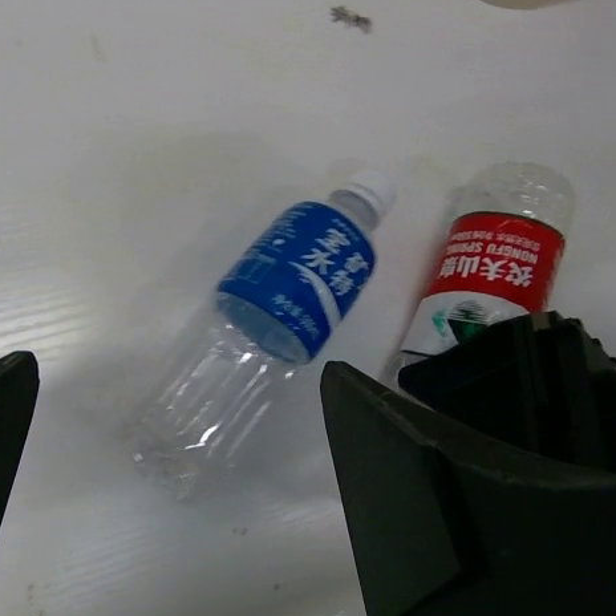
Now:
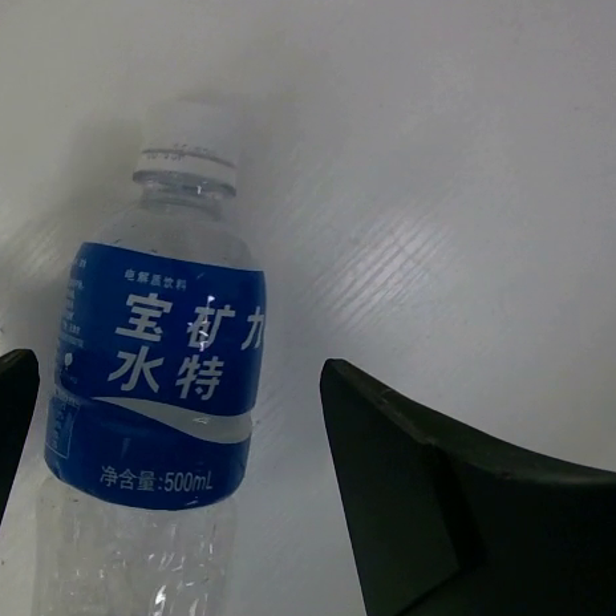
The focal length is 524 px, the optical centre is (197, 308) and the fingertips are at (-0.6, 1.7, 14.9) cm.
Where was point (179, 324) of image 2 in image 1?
[345, 250]
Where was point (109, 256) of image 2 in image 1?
[324, 209]
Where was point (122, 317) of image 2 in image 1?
[322, 235]
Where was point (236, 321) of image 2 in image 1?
[365, 272]
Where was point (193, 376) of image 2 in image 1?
[339, 280]
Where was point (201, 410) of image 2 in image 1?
[334, 297]
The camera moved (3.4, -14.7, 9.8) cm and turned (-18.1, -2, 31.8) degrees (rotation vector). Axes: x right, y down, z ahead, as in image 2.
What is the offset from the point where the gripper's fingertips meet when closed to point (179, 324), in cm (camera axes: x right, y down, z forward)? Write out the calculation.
Match in image 1: (345, 250)
Lens distortion: small
Without the rotation = (345, 250) rotated by (18.1, 2, -31.8) degrees = (274, -10)
Disparity in y = -10 - 324 = -334 px
Pixels from centre = -10 - 308 = -318 px
Depth = (focal length · move down - pixels from centre · move ahead) / disparity = (524 · (-14.7) - (-318) · 9.8) / (-334) = (-7702.8 - (-3116.4)) / (-334) = -4586.4 / (-334) = 13.7 cm
Right of the camera = (x - centre x) · depth / focal length = (179 - 197) · 13.7 / 524 = -0.5 cm
Down from the camera = (y - centre y) · depth / focal length = (324 - 308) · 13.7 / 524 = 0.4 cm
Offset = (right, down, depth) - fingertips = (-0.5, 0.4, 13.7) - (-0.6, 1.7, 14.9) = (0.1, -1.3, -1.2) cm
Between the fingers? maybe
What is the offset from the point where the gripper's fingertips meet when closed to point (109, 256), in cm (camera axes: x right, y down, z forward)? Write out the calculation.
Match in image 1: (324, 209)
Lens distortion: small
Without the rotation = (324, 209) rotated by (18.1, 2, -31.8) degrees = (230, -42)
Disparity in y = -42 - 256 = -298 px
Pixels from centre = -42 - 308 = -350 px
Depth = (focal length · move down - pixels from centre · move ahead) / disparity = (524 · (-14.7) - (-350) · 9.8) / (-298) = (-7702.8 - (-3430)) / (-298) = -4272.8 / (-298) = 14.3 cm
Right of the camera = (x - centre x) · depth / focal length = (109 - 197) · 14.3 / 524 = -2.4 cm
Down from the camera = (y - centre y) · depth / focal length = (256 - 308) · 14.3 / 524 = -1.4 cm
Offset = (right, down, depth) - fingertips = (-2.4, -1.4, 14.3) - (-0.6, 1.7, 14.9) = (-1.8, -3.1, -0.6) cm
Between the fingers? no
